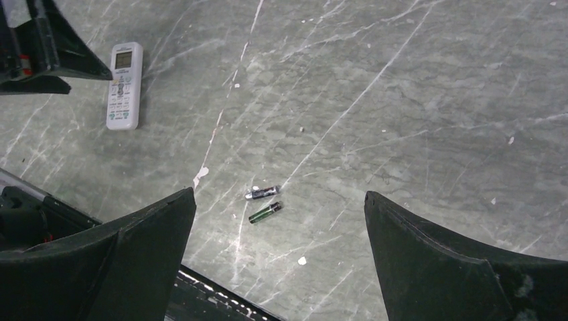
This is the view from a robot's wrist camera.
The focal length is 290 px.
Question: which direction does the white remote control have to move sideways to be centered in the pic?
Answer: Right

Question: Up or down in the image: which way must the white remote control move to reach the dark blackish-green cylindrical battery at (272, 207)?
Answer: Down

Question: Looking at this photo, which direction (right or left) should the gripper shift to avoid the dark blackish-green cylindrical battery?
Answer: Right

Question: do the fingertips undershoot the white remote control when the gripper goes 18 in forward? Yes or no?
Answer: No

